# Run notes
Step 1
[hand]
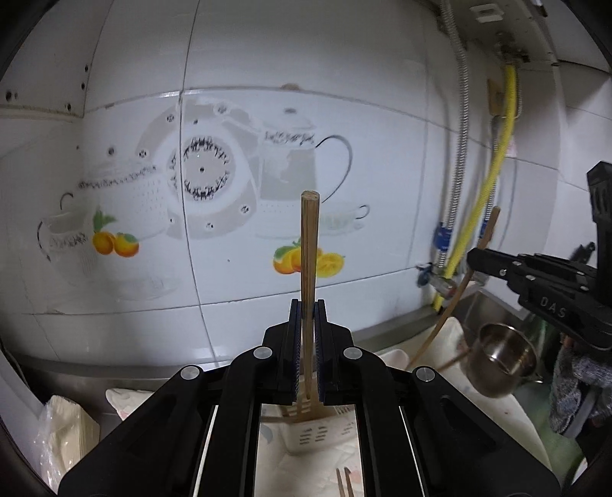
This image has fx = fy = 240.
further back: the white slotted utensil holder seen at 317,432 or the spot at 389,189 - The spot at 389,189.
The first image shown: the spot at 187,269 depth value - 24.9 cm.
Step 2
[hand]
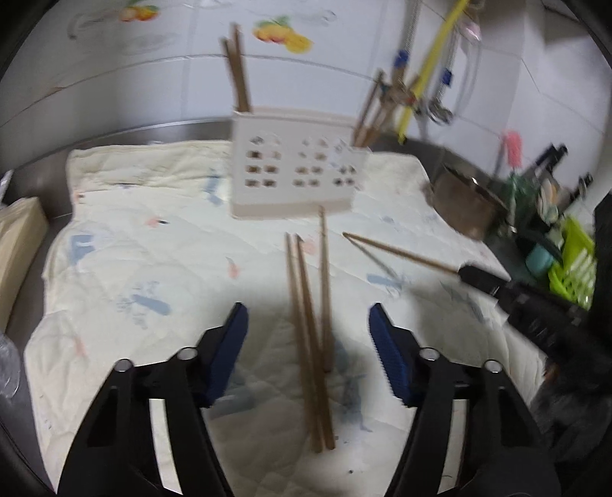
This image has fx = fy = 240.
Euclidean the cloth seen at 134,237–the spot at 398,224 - 39.6 cm.
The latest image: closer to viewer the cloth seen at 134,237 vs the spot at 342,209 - The cloth seen at 134,237.
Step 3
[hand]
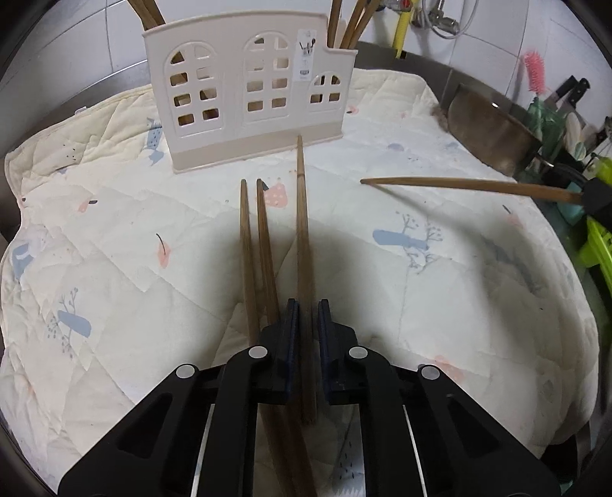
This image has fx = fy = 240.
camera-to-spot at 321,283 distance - 13.9 cm.
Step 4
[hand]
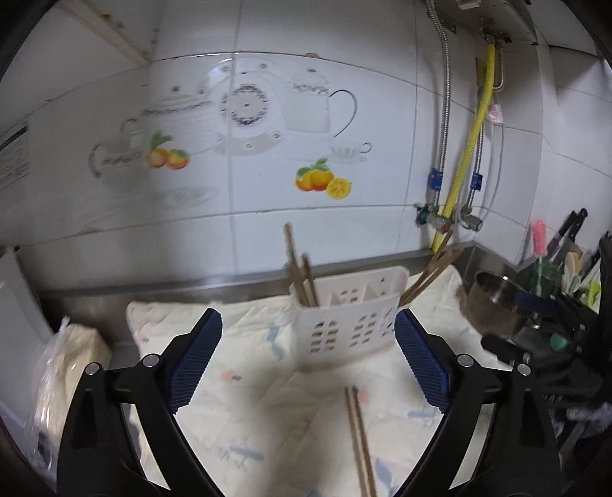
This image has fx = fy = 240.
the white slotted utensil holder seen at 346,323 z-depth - 30.9 cm.
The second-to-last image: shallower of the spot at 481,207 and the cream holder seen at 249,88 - The cream holder seen at 249,88.
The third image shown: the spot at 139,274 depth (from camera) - 13.1 cm.
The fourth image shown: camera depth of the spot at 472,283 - 58.1 cm.
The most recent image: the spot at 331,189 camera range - 38.2 cm.
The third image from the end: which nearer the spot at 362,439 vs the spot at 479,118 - The spot at 362,439.
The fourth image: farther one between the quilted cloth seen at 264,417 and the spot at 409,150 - The spot at 409,150.
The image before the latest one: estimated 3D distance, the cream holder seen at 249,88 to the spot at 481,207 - 25.5 cm.
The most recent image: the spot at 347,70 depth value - 29.7 cm.
